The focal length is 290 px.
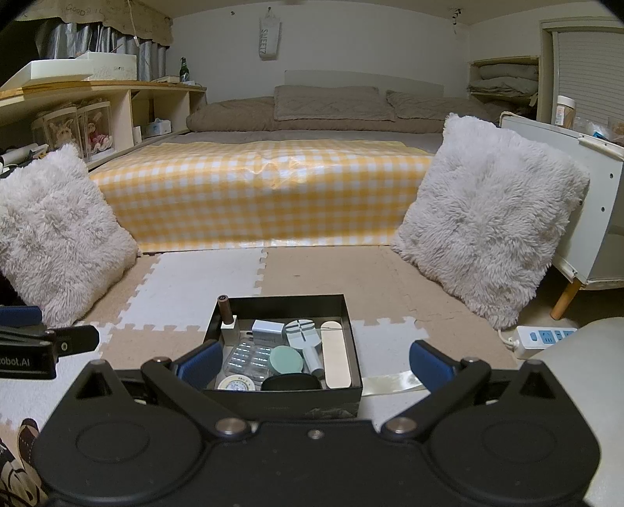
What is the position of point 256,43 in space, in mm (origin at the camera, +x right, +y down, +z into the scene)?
(-429, -1551, 1498)

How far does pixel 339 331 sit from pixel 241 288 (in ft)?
0.783

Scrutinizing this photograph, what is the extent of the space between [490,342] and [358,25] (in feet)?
6.871

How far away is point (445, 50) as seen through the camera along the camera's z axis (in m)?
1.548

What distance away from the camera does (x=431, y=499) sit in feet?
0.110

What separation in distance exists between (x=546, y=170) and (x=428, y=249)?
0.967 feet

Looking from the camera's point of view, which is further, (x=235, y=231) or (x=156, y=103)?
(x=156, y=103)

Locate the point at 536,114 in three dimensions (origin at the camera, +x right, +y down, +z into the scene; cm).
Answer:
(137.0, -99.0, 124.9)

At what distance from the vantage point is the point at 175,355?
0.417 m

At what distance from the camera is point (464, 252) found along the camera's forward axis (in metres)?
0.491

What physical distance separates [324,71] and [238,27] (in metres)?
0.706

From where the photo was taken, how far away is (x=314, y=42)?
1.532 metres

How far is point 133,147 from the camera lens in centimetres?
91.0

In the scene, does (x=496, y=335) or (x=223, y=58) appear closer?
(x=496, y=335)

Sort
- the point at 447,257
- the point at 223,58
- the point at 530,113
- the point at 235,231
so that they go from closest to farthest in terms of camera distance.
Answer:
the point at 447,257
the point at 235,231
the point at 530,113
the point at 223,58

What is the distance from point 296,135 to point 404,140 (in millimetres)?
589

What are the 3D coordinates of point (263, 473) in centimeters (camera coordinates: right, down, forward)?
(-1.0, 3.6, 4.1)

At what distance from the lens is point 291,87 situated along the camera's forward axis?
1637 mm

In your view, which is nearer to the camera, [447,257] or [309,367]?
[309,367]

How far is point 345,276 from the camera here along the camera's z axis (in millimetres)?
616

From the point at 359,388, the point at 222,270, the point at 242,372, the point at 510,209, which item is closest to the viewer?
the point at 359,388

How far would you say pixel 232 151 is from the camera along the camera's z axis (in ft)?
2.368

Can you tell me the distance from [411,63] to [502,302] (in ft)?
6.499
